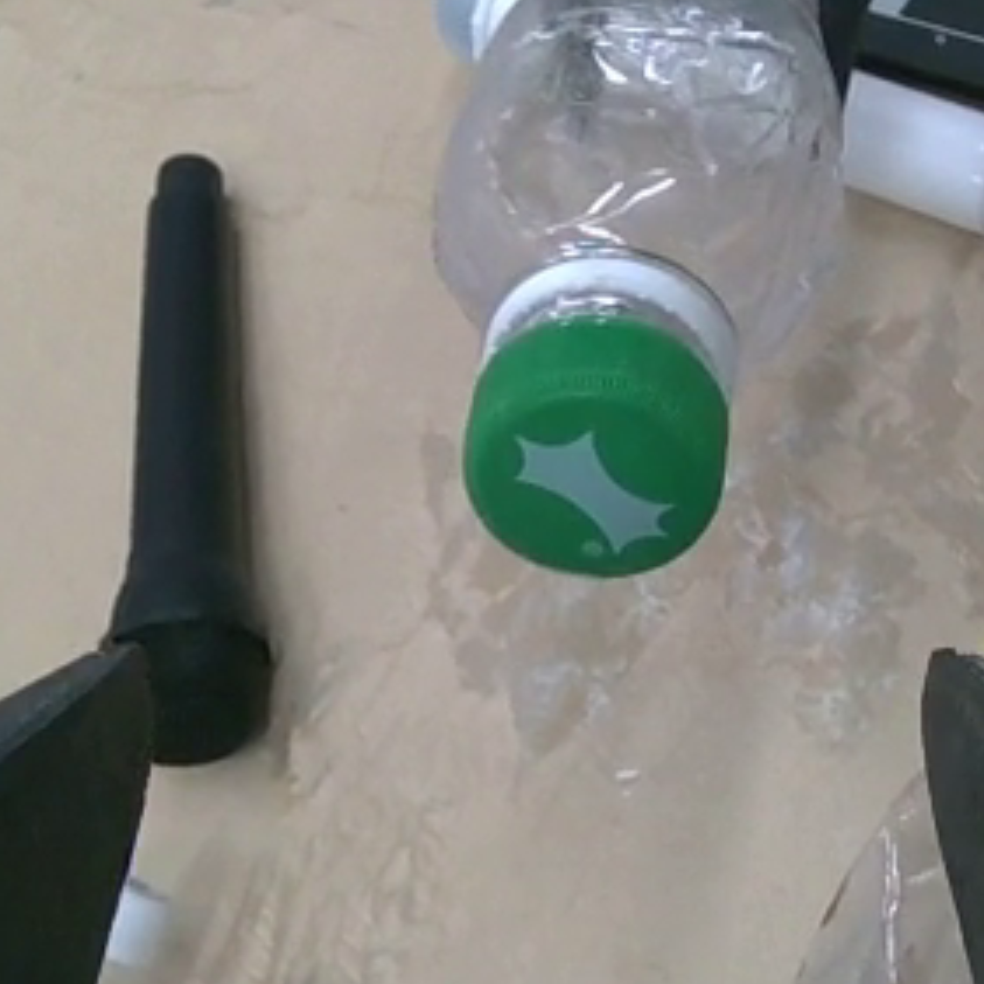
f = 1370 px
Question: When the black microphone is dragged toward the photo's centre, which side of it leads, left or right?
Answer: right

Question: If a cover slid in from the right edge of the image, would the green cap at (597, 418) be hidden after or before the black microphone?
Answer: before

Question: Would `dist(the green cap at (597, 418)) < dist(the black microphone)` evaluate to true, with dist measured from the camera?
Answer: yes

